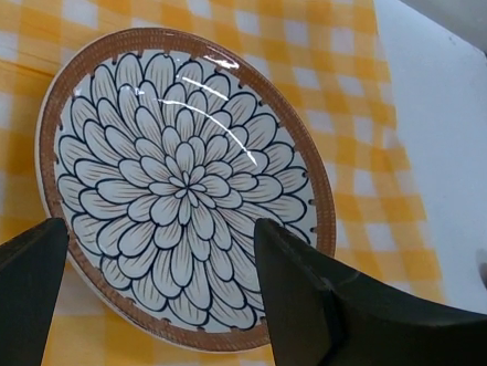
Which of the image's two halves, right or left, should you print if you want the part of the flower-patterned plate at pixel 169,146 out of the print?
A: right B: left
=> A
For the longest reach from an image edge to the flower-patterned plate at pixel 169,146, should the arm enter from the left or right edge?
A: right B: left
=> A
